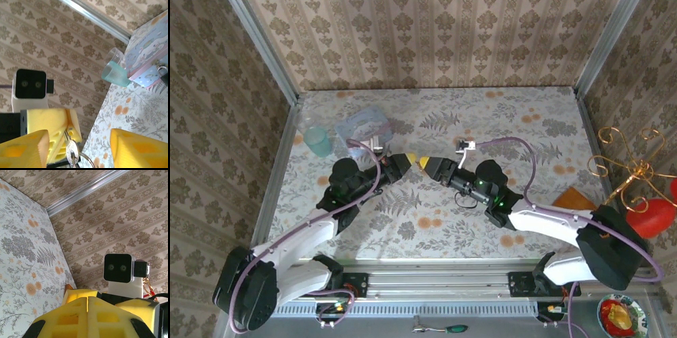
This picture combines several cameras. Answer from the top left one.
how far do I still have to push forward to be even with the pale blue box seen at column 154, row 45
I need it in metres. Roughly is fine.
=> 0.30 m.
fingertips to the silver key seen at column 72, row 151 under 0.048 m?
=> Yes.
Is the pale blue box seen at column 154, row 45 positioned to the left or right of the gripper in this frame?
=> Right.
